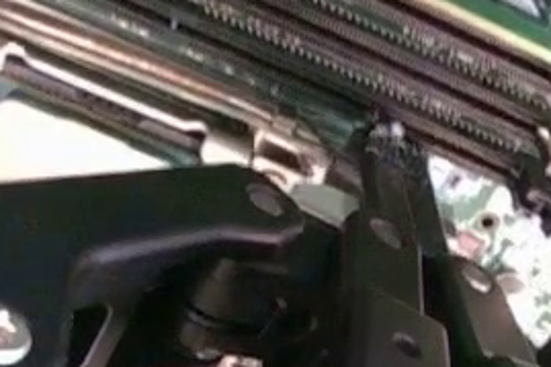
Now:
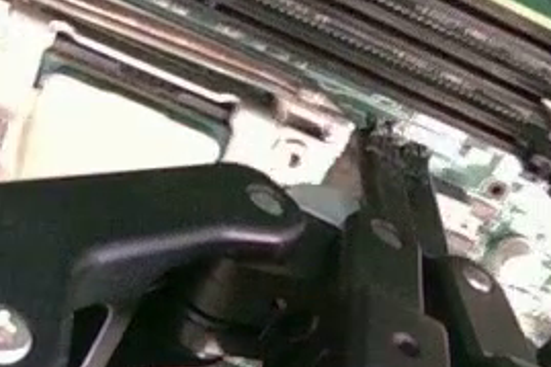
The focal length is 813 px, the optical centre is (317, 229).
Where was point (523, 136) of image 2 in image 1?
[515, 166]
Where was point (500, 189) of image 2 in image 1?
[491, 221]
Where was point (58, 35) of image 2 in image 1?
[9, 58]
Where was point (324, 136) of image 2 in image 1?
[302, 166]
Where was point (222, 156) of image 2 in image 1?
hidden
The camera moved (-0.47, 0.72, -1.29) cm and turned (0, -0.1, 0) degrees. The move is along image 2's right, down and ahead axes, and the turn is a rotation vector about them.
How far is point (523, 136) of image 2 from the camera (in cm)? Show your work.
Match in image 1: (515, 166)
Lens distortion: small
Without the rotation = (515, 166) rotated by (0, 0.1, 0) degrees = (517, 166)
Parallax in y = 166 - 136 = 30 px
Pixels from centre = 166 - 229 = -63 px
Depth = (focal length × move down - pixels from centre × move ahead) / parallax = (813 × 0.72 - (-63) × (-1.29)) / 30 = (585.36 - 81.27) / 30 = 504.09 / 30 = 16.8 cm
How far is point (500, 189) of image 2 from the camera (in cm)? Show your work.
Match in image 1: (491, 221)
Lens distortion: small
Without the rotation = (491, 221) rotated by (0, 0.1, 0) degrees = (492, 221)
Parallax in y = 221 - 189 = 32 px
Pixels from centre = 221 - 229 = -8 px
Depth = (focal length × move down - pixels from centre × move ahead) / parallax = (813 × 0.72 - (-8) × (-1.29)) / 32 = (585.36 - 10.32) / 32 = 575.04 / 32 = 18.0 cm
